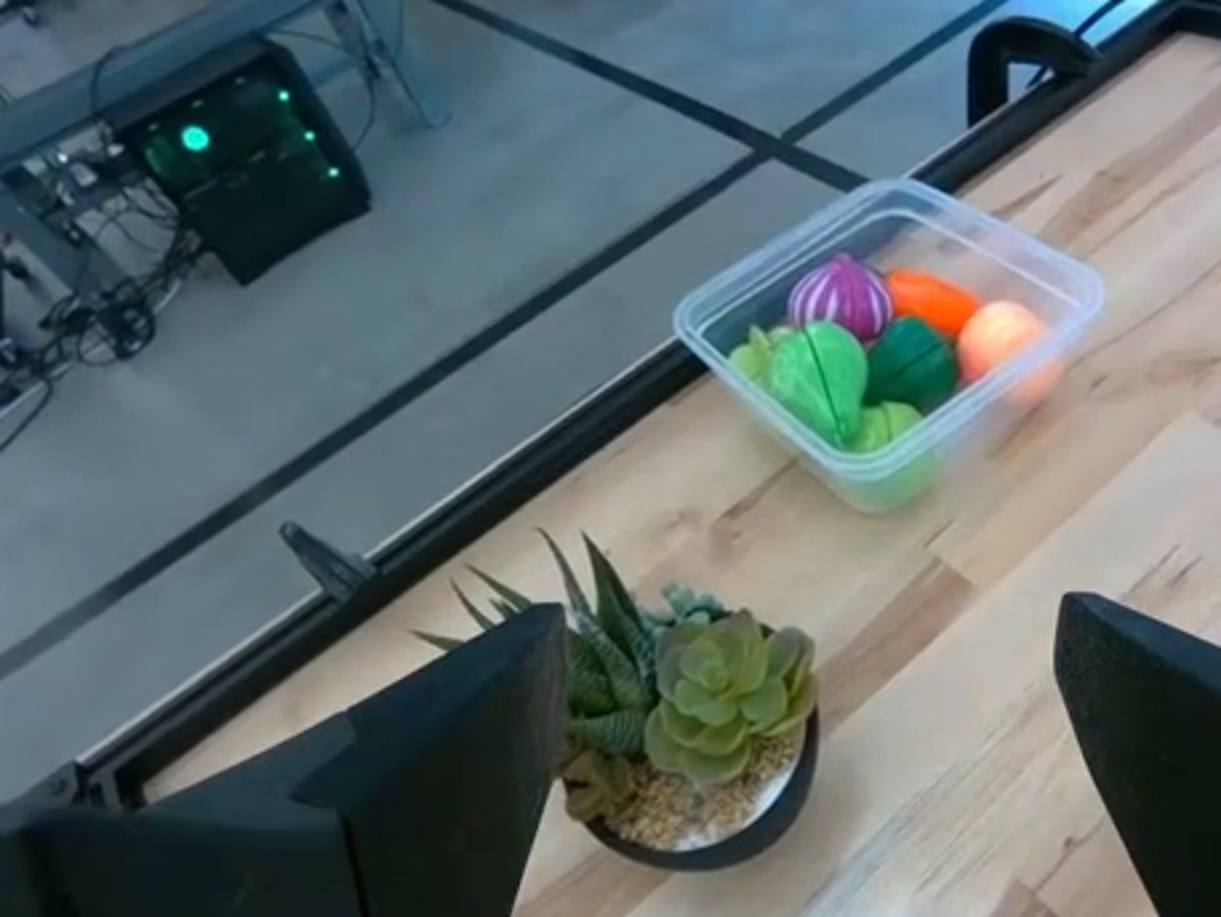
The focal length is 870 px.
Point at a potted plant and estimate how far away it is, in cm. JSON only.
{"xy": [694, 729], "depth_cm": 31.0}
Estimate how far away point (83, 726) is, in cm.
162.3
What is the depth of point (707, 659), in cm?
32.4
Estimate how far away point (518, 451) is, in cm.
51.6
